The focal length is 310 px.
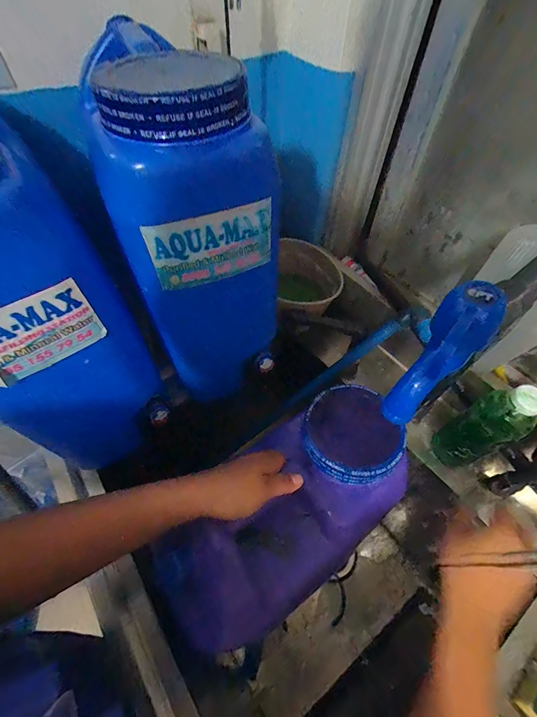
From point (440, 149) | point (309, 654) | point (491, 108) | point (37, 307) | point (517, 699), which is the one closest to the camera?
point (37, 307)

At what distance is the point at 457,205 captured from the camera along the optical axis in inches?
20.55

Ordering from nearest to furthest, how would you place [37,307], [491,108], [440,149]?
[37,307] → [491,108] → [440,149]

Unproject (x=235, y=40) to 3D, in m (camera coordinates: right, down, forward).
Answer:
(-0.043, -0.410, 0.405)

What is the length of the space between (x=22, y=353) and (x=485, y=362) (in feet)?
1.807

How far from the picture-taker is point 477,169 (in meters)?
0.478

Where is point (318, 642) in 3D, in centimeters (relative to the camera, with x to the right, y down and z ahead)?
(10.3, 58.2, 64.3)

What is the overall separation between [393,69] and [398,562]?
92.6 centimetres

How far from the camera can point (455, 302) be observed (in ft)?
0.515

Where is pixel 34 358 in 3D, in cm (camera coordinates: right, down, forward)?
(-20.9, 0.0, 27.9)

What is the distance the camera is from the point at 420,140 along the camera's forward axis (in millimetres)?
513

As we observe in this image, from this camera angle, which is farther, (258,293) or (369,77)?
(369,77)

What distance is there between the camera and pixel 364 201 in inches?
25.77

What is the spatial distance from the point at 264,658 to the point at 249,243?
78.8 centimetres

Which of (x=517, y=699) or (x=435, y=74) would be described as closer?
(x=517, y=699)

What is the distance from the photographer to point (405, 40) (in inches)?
17.93

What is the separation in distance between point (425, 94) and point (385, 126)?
8.2 centimetres

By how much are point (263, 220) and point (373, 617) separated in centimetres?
78.4

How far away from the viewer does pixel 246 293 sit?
382 mm

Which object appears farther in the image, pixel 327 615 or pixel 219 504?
pixel 327 615

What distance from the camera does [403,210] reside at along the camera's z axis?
0.592m

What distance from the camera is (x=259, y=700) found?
1.961 feet

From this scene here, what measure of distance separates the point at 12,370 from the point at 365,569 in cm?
76.9
